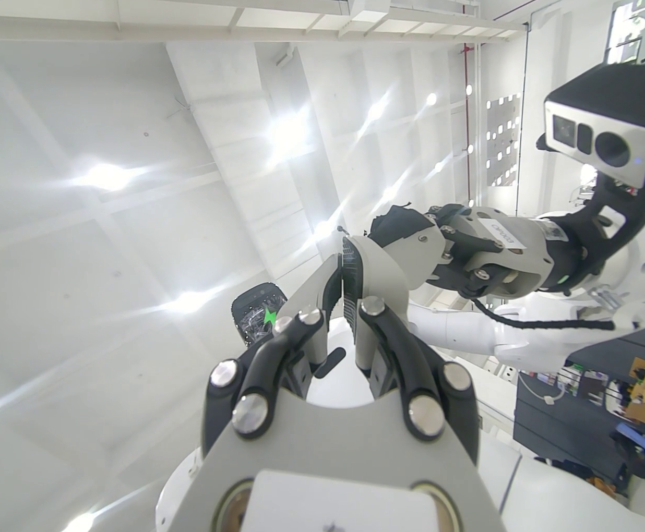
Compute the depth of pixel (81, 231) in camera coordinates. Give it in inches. Roughly 79.9 inches.
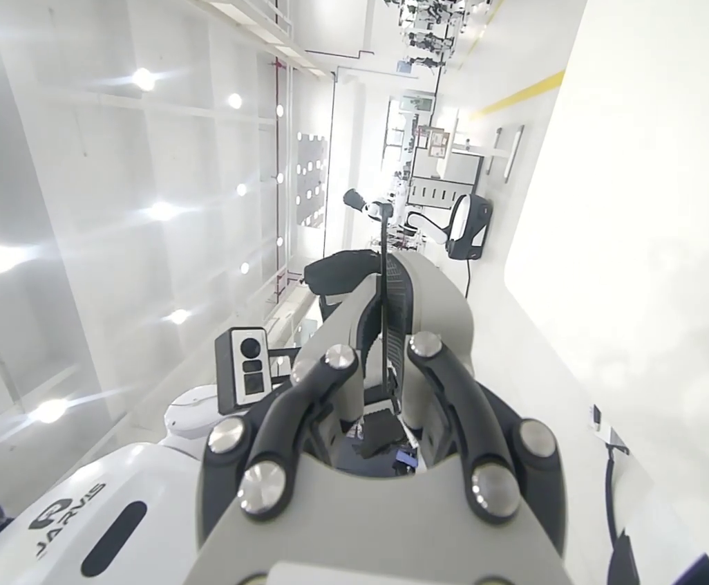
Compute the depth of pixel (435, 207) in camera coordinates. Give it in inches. Roughly 144.2 inches.
